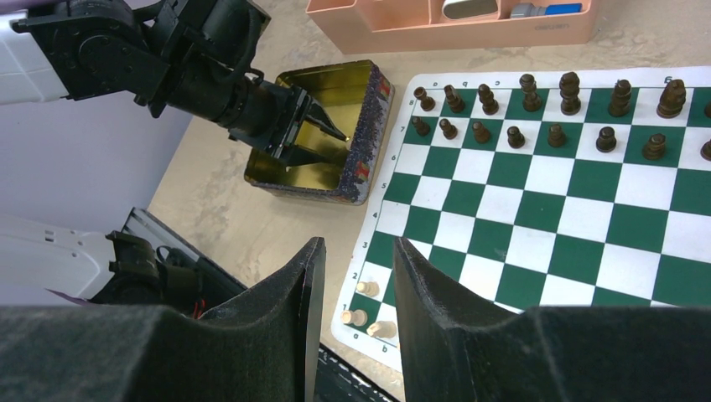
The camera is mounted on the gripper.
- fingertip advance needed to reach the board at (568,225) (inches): 4
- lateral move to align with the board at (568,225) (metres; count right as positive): 0.18
